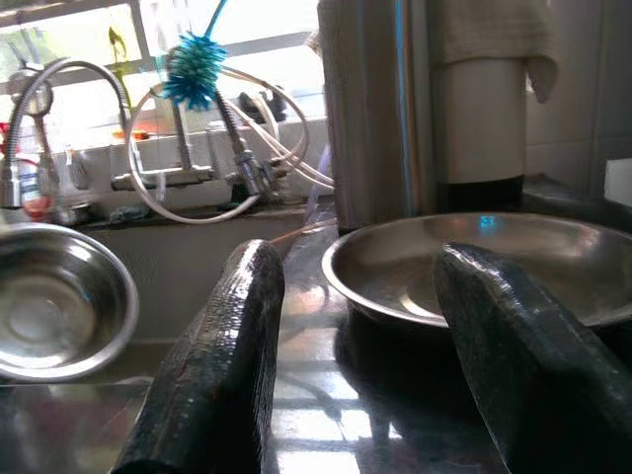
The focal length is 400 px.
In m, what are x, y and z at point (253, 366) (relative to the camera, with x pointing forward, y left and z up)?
(0.061, 0.010, -0.021)

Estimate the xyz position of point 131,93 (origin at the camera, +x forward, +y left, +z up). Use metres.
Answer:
(0.693, 0.325, 0.242)

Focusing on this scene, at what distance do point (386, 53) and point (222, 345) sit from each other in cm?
35.0

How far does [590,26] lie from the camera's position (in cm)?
54.9

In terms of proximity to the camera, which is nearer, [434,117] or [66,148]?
[434,117]

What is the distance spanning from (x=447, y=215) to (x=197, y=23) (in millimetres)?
601

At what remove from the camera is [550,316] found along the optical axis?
6.3cm

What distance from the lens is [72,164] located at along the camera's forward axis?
0.71m

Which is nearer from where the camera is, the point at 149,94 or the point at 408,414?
the point at 408,414

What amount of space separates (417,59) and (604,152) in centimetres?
42.4

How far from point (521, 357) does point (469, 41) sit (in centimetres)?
45.4

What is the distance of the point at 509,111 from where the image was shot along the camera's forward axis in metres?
0.46

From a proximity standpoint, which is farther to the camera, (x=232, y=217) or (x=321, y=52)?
(x=232, y=217)

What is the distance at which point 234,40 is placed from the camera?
0.65 metres

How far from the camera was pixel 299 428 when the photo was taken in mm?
178

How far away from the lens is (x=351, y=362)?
21.8 centimetres

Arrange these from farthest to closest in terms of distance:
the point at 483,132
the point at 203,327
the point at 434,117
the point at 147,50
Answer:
1. the point at 147,50
2. the point at 483,132
3. the point at 434,117
4. the point at 203,327

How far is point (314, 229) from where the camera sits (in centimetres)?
48.1

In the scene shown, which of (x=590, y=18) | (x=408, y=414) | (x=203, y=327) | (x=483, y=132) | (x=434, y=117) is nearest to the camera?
(x=203, y=327)

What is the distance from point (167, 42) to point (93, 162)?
0.26m

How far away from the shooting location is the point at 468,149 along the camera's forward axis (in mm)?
465

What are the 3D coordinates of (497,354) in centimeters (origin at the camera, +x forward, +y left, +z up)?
(6.8, -3.2, -2.2)
